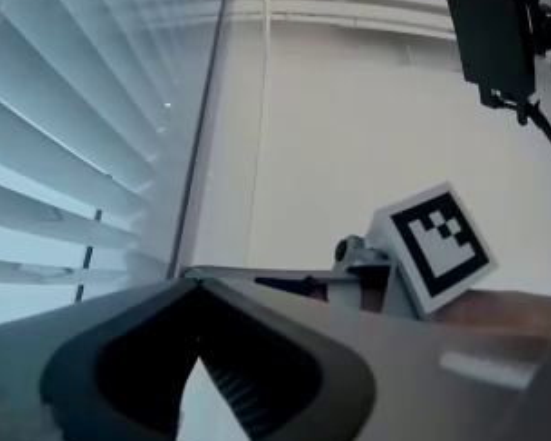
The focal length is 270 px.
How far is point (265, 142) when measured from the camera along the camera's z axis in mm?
1706

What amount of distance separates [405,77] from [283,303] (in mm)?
2387

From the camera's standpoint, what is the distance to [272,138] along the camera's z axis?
1.717 metres

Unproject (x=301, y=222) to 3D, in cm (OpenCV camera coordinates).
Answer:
(15.1, 1.1, 166.7)

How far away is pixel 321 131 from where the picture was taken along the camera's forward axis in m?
1.772

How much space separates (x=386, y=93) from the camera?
6.222 ft

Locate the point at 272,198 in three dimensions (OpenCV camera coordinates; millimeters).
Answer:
(-14, -126, 1658)

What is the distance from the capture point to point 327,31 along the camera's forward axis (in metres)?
1.931

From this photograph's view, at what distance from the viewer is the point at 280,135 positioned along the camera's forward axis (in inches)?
67.98

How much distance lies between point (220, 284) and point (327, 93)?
199.3cm

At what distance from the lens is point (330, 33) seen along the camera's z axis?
6.347ft

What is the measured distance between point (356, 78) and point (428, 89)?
23.79 inches

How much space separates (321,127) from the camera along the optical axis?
177.9cm

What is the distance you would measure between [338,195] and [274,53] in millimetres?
1132

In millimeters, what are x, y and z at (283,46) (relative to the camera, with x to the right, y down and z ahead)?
(131, -1298, 1849)

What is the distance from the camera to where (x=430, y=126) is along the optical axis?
74.83 inches

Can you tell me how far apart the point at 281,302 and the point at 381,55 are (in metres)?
2.433

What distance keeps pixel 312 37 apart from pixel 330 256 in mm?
1627
